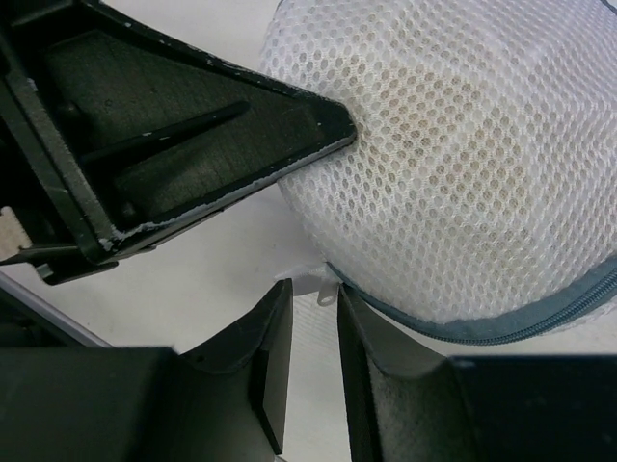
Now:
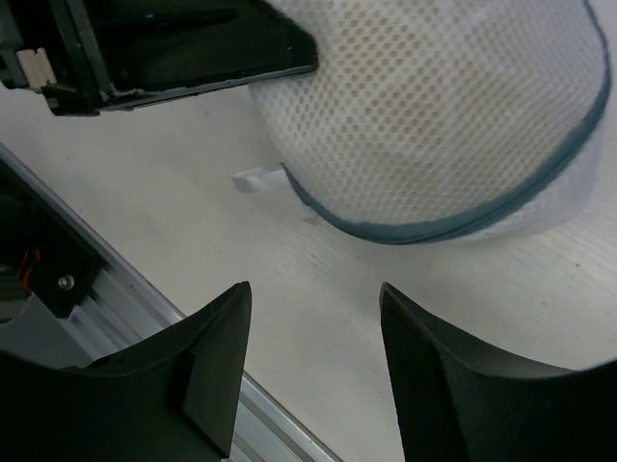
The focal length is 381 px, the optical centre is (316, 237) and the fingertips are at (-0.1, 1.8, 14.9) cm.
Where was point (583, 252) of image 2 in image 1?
out of view
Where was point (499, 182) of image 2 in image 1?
[610, 237]
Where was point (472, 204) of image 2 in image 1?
[582, 271]
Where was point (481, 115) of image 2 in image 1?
[570, 162]
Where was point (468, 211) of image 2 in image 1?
[578, 280]
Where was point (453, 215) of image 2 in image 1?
[562, 289]
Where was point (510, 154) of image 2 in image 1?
[613, 201]
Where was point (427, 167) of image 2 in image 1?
[521, 236]
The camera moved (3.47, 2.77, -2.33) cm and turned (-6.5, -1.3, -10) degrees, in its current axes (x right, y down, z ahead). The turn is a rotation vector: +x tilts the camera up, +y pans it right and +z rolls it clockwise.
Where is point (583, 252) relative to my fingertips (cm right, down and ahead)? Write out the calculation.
In image 1: out of view, so can't triangulate
Depth ≈ 22.4 cm
Right of the camera ≈ 16.0 cm
Down from the camera ≈ 0.9 cm
Offset = (right, down, depth) − fingertips = (16.0, 0.9, 22.4) − (-0.1, 1.8, 14.9) = (16.1, -0.9, 7.5) cm
Would the fingertips close on that exact spot? no
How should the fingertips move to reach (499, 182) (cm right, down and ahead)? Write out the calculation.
In image 1: (610, 237)
Lens distortion: small
With the camera's turn undone = (610, 237) rotated by (6.5, 1.3, 10) degrees = (623, 246)
Disparity in x = 623 − 499 = 124 px
Pixels from centre = 623 − 316 = 307 px
Depth = (focal length × move right − pixels from centre × move ahead) / disparity = (381 × 3.47 − 307 × (-2.33)) / 124 = (1322.07 − (-715.31)) / 124 = 2037.38 / 124 = 16.4 cm
Right of the camera = (x − centre x) × depth / focal length = (499 − 316) × 16.4 / 381 = 7.9 cm
Down from the camera = (y − centre y) × depth / focal length = (182 − 237) × 16.4 / 381 = -2.4 cm
Offset = (right, down, depth) − fingertips = (7.9, -2.4, 16.4) − (-0.1, 1.8, 14.9) = (8.0, -4.2, 1.5) cm
Would the fingertips close on that exact spot? no
